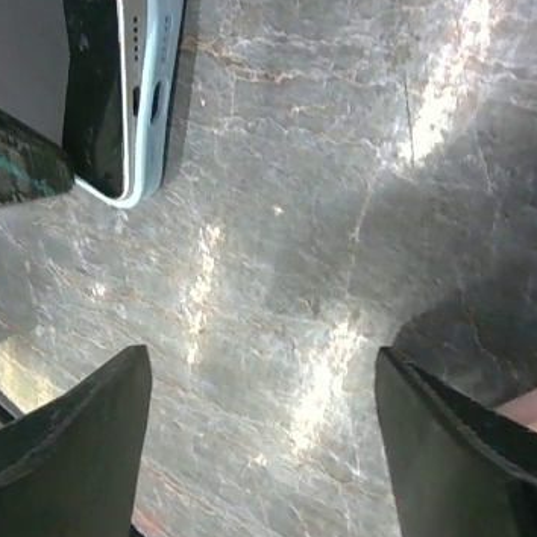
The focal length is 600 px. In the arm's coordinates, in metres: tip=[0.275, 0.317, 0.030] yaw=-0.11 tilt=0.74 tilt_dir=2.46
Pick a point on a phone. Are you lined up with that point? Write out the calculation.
Phone: at (29, 9)
Spot straight below the gripper: (310, 324)
Offset right in the picture: about -0.082 m
Offset up in the picture: about 0.077 m
Picture right, in the arm's axes = (cos(yaw), sin(yaw)) = (cos(-0.11), sin(-0.11)) = (0.994, -0.110)
Picture up, in the arm's axes = (-sin(yaw), cos(yaw)) = (0.110, 0.994)
Move = offset right * picture right + offset up * picture up = -0.082 * (0.994, -0.110) + 0.077 * (0.110, 0.994) = (-0.073, 0.086) m
New position = tip + move = (0.275, 0.317) + (-0.073, 0.086) = (0.202, 0.403) m
Length of the move = sqrt((-0.073)^2 + 0.086^2) = 0.113 m
Lined up (within 0.02 m)? 0.113 >= 0.02, so no
